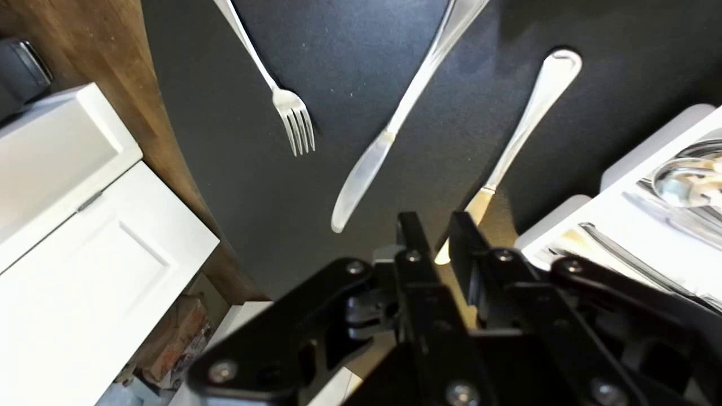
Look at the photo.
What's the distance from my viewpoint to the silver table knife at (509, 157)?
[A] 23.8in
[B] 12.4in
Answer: [B] 12.4in
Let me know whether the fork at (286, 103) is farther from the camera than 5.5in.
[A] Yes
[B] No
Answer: [A] Yes
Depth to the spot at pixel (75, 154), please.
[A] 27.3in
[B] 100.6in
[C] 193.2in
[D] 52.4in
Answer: [D] 52.4in
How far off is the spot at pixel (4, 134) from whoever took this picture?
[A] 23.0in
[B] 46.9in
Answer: [B] 46.9in
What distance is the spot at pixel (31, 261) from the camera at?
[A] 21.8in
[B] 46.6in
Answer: [B] 46.6in
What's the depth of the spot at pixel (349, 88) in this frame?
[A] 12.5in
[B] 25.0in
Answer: [A] 12.5in
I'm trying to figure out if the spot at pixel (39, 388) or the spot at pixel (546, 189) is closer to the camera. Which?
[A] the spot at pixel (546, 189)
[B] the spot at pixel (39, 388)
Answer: [A] the spot at pixel (546, 189)
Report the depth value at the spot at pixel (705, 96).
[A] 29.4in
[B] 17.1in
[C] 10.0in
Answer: [C] 10.0in
